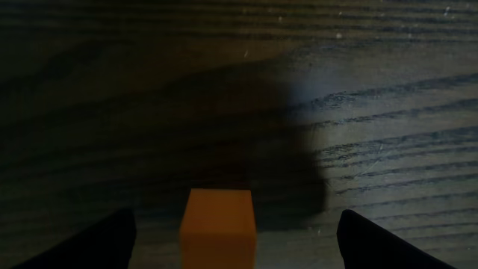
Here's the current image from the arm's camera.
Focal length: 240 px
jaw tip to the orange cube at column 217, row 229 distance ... 0.9 in
